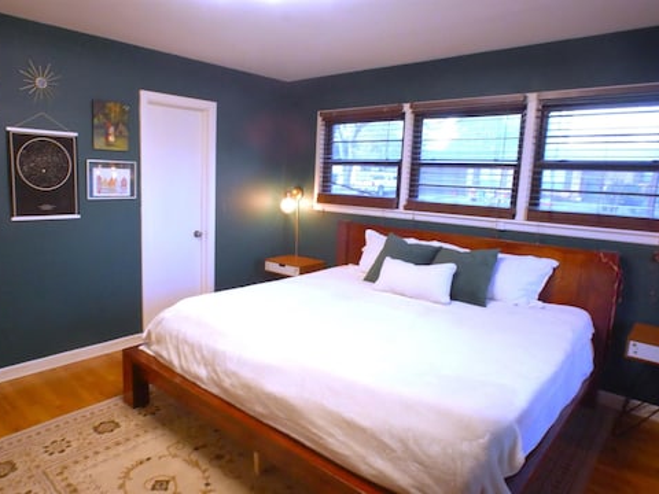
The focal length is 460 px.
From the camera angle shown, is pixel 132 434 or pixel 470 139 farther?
pixel 470 139

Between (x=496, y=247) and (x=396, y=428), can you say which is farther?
(x=496, y=247)

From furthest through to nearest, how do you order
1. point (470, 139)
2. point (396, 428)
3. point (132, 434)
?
point (470, 139)
point (132, 434)
point (396, 428)

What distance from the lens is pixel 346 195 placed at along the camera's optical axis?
445cm

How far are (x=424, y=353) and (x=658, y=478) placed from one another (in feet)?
4.70

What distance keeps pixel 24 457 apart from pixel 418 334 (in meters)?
2.09

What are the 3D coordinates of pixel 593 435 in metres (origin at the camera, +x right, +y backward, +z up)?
(1.53, -2.83, -1.10)

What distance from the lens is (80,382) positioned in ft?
9.87

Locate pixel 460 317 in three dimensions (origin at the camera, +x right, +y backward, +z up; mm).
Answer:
(747, -2726, -408)

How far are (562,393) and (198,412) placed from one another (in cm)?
176

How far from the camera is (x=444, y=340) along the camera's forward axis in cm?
231

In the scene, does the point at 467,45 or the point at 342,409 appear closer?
the point at 342,409

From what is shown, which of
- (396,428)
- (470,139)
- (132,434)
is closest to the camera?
(396,428)

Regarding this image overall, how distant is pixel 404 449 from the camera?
1.63 m

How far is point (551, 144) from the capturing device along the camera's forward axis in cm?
338

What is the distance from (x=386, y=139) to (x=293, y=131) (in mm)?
1073

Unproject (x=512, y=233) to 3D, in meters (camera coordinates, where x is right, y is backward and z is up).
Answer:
(1.36, -3.58, 0.10)

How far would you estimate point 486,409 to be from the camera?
1.68 metres

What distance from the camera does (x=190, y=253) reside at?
409cm

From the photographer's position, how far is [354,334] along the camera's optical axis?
2317mm

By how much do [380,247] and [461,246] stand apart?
62cm

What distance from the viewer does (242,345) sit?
7.17ft

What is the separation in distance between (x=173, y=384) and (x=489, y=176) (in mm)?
2736
